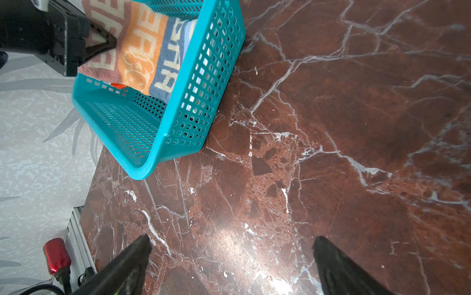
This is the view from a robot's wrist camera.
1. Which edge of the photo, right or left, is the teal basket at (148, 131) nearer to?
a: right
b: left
b
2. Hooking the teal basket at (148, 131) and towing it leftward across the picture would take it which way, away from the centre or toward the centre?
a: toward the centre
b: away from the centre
b
